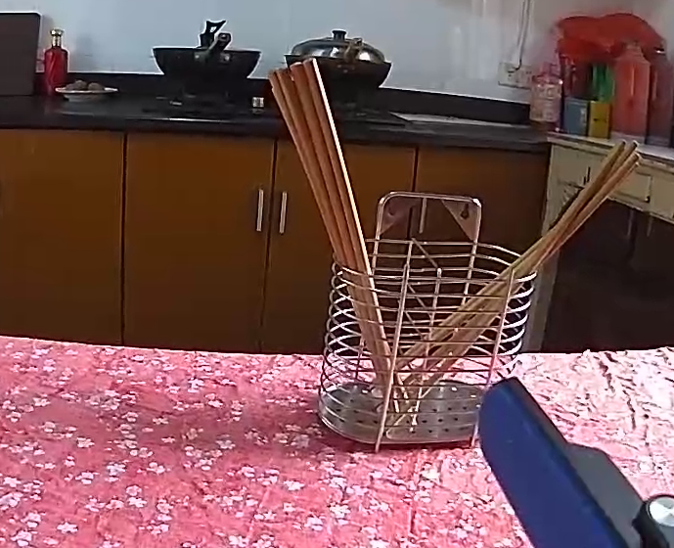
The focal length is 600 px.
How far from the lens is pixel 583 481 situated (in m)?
0.084

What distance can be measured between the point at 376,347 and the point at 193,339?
124.0 centimetres

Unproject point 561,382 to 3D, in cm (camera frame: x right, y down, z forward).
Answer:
(21.5, 10.4, 54.1)

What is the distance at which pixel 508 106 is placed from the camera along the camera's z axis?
2137 mm

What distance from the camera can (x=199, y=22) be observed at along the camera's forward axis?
1.829 metres

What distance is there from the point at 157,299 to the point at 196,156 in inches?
15.37

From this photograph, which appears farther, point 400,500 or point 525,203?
point 525,203

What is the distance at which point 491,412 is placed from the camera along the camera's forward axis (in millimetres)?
116

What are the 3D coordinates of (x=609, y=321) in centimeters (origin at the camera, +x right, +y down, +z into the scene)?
(64.6, 12.1, 131.9)

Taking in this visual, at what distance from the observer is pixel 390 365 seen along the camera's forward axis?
1.379ft

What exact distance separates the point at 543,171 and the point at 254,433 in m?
1.429

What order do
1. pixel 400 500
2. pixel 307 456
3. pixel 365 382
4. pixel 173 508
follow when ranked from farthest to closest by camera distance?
pixel 365 382 → pixel 307 456 → pixel 400 500 → pixel 173 508

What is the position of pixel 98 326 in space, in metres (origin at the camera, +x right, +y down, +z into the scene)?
(-0.626, 0.147, 1.511)

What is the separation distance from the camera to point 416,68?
2.029m

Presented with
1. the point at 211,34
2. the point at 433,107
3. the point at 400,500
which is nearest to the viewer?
the point at 400,500

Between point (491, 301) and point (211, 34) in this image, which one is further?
point (211, 34)

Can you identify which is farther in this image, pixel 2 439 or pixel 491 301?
pixel 491 301

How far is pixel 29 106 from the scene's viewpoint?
1.459 meters

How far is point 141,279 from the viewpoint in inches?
58.81

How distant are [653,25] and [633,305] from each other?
139.9cm

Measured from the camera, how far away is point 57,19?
1.720 meters

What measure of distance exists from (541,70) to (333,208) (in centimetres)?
199.6

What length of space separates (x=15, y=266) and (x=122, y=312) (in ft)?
1.025
